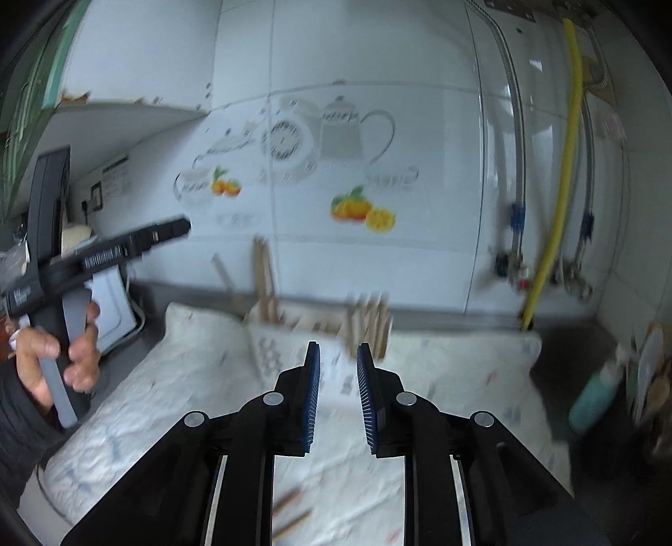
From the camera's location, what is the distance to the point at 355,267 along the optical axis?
41.9 cm

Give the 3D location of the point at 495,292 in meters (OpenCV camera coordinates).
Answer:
(0.270, 0.011, 0.376)

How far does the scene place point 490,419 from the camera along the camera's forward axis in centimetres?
6.2

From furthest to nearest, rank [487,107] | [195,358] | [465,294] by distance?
1. [195,358]
2. [465,294]
3. [487,107]

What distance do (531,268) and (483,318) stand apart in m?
0.122

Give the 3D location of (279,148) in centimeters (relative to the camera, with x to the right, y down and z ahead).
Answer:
(-8.9, -21.9, 36.4)

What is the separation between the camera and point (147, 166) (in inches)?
16.76

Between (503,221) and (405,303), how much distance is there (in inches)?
8.41

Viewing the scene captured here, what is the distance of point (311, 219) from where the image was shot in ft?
1.318

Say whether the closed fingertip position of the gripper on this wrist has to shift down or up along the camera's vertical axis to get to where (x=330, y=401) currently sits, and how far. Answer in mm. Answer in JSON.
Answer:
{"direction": "down", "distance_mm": 133}

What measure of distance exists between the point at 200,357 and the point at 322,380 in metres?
0.287

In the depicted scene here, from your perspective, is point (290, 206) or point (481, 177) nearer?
point (481, 177)

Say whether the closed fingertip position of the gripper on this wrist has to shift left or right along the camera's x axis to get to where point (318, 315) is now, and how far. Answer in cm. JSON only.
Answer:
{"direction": "left", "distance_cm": 2.6}

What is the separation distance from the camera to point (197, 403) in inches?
14.02

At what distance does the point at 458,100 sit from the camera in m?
0.273

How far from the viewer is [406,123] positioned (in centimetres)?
30.9

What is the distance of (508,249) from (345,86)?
0.355 metres

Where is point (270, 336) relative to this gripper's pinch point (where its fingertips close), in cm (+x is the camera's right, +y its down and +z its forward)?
(-8.6, 3.0, 20.3)

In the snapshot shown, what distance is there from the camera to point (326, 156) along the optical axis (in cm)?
35.6

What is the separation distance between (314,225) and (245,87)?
28.2cm

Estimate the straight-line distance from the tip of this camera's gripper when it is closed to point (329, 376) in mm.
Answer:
220

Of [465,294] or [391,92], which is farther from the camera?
[465,294]

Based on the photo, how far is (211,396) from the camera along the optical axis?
1.229 ft

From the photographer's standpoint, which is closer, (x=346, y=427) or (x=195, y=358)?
(x=346, y=427)

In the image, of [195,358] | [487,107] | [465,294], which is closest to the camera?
[487,107]

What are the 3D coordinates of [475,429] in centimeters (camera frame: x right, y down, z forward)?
(4.1, 4.3, 6.0)

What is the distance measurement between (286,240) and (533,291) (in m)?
0.434
